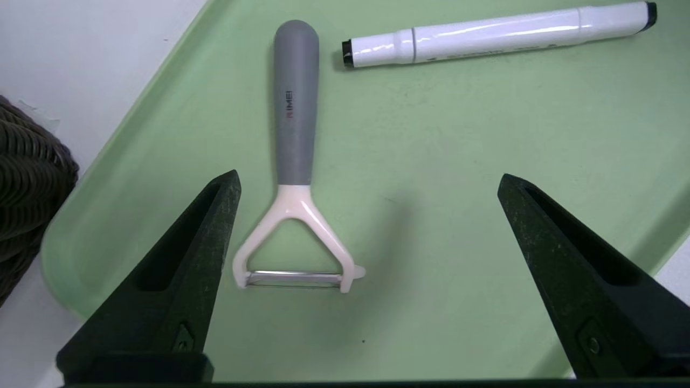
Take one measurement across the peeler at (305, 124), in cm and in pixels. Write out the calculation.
Real span ≈ 13.9 cm
Edges: (298, 286), (310, 25)
Span in pixels = √((310 − 298)² + (286 − 25)²) = 261 px
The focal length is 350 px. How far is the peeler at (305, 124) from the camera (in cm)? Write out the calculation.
Depth = focal length × real span ÷ span in pixels = 350 × 13.9 ÷ 261 = 18.6 cm
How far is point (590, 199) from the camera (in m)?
0.179
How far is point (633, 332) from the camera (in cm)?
6.5
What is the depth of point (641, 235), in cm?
17.6
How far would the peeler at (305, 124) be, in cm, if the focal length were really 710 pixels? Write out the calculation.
Depth = focal length × real span ÷ span in pixels = 710 × 13.9 ÷ 261 = 37.8 cm
